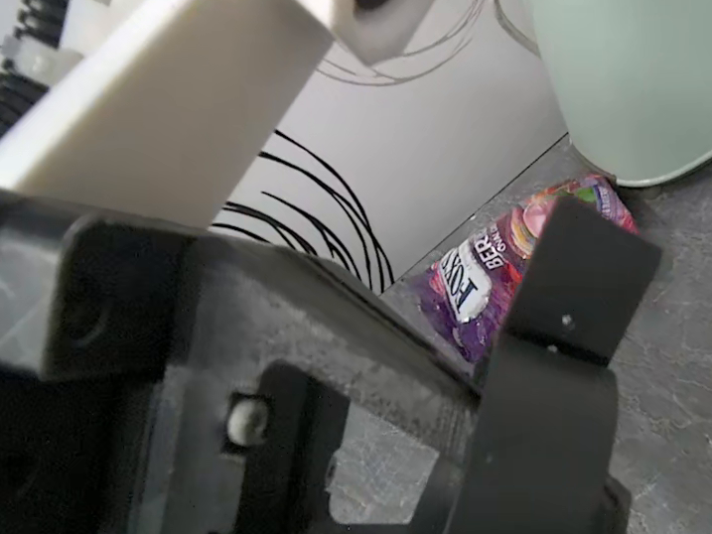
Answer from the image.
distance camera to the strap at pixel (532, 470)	0.089 metres
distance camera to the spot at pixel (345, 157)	0.580 metres
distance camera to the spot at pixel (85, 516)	0.113 metres
